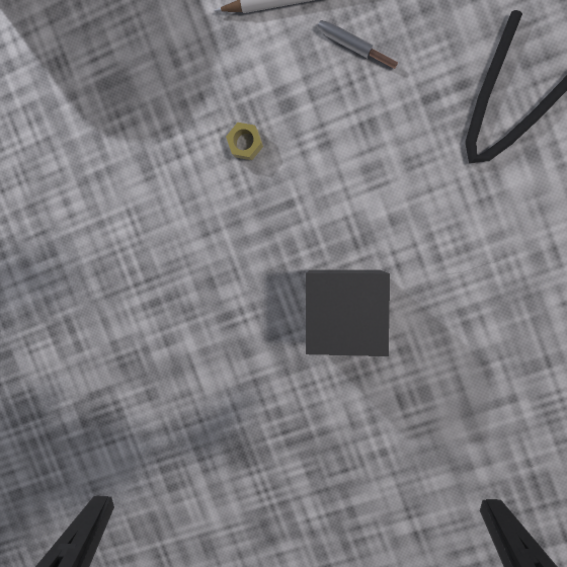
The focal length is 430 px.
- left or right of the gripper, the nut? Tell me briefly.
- left
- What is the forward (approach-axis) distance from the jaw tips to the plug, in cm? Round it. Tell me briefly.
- Roughly 20 cm.
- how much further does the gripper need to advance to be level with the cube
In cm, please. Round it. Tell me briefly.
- 11 cm more.
